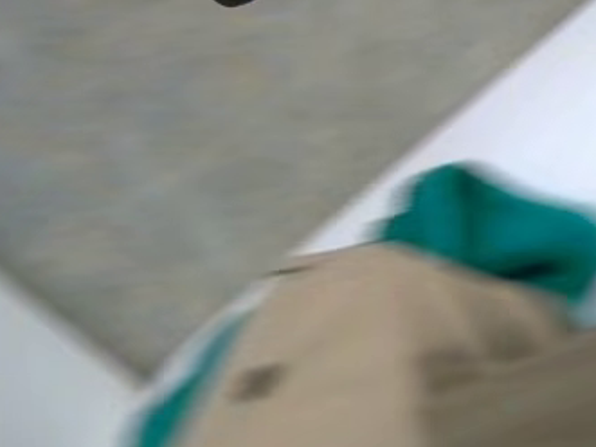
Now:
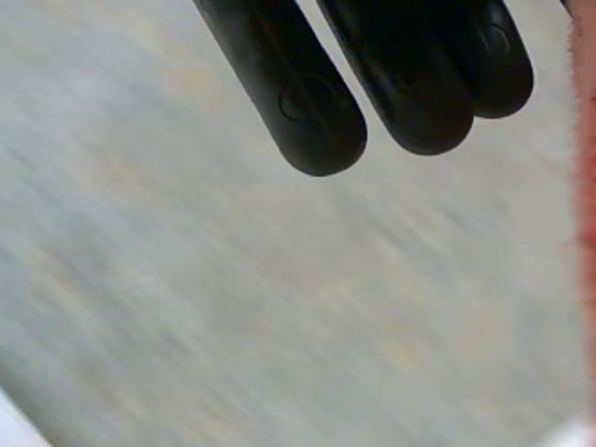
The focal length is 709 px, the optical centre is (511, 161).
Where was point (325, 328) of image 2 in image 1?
[159, 54]
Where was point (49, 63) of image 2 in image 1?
out of view
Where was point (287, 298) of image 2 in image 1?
[115, 21]
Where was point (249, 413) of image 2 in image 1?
[86, 138]
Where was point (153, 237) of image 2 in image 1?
out of view
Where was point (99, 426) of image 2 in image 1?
out of view
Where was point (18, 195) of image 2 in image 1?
out of view
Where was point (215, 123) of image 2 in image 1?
out of view
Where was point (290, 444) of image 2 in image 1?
[134, 168]
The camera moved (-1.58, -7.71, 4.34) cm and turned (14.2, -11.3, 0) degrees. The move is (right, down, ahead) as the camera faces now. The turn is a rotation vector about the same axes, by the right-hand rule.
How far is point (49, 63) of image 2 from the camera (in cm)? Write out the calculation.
Match in image 1: out of view, so can't triangulate
Depth ≈ 54.3 cm
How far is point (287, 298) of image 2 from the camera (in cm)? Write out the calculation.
Match in image 1: (115, 21)
Lens distortion: small
Without the rotation = (115, 21) rotated by (-14.2, 11.3, 0) degrees = (287, 203)
Shift in y = 203 − 298 = -95 px
Pixels from centre = 203 − 161 = 42 px
Depth = (focal length × move down − pixels from centre × move ahead) ÷ shift = (709 × (-7.71) − 42 × 4.34) ÷ (-95) = (-5466.39 − 182.28) ÷ (-95) = -5648.67 ÷ (-95) = 59.5 cm
